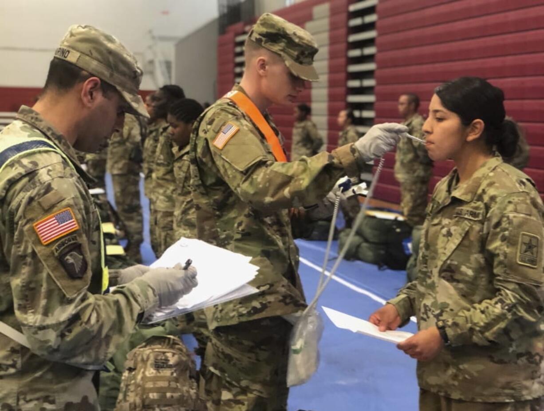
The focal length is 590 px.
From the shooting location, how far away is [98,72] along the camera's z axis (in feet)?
4.53

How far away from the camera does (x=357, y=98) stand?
33.8 ft

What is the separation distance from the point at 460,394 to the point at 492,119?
873 mm

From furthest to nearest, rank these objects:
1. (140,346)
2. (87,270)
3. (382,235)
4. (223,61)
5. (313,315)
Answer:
(223,61)
(382,235)
(313,315)
(140,346)
(87,270)

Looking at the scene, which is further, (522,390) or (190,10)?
(190,10)

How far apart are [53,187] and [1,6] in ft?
55.8

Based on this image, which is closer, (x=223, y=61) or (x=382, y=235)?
(x=382, y=235)

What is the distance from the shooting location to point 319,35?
448 inches

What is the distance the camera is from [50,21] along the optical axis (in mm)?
16391

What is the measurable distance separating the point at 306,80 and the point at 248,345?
95 cm

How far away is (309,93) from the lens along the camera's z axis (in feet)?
39.2

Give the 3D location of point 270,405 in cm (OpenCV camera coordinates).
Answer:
(-1, 72, 215)

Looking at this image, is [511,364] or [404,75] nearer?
[511,364]

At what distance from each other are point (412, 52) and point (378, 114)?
49.1 inches

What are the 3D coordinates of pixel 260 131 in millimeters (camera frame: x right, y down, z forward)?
(-39, -255, 2047)

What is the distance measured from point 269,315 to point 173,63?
16012 mm

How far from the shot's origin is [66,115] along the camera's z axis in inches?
54.9

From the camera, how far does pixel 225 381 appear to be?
2176mm

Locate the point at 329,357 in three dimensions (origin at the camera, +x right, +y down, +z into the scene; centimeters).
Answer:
(40, 105, 413)

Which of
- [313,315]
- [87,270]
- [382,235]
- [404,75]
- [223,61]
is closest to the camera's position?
[87,270]

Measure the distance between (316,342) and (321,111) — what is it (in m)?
9.73

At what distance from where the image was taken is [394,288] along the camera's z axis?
224 inches

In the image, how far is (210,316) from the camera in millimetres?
2150
